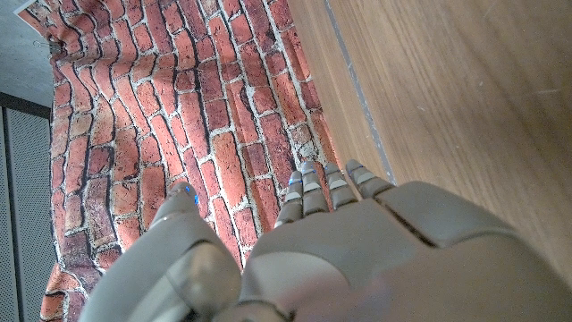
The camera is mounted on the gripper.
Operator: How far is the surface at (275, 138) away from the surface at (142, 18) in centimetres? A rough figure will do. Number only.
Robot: 67
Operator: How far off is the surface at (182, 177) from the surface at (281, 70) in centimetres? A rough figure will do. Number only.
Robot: 42
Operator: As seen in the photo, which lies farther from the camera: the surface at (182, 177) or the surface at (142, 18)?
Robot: surface at (142, 18)
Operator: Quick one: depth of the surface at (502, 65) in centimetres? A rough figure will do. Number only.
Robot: 10
